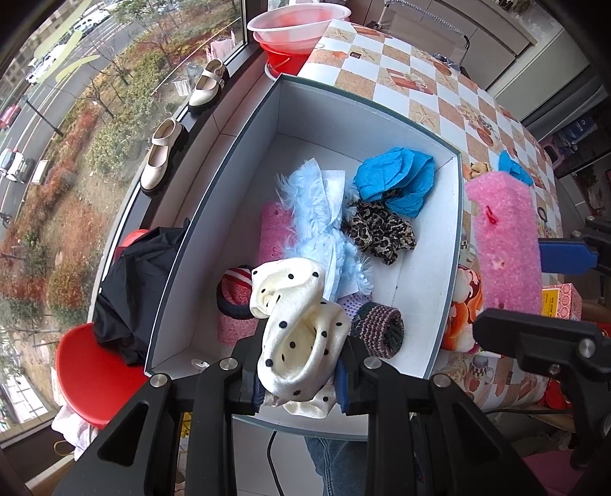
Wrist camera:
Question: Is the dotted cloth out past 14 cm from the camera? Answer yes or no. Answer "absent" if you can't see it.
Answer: no

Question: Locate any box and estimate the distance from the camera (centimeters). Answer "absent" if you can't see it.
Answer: (455, 244), 17.1 cm

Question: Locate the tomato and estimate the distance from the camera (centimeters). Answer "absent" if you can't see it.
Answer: absent

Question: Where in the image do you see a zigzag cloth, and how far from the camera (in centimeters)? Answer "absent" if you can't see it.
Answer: absent

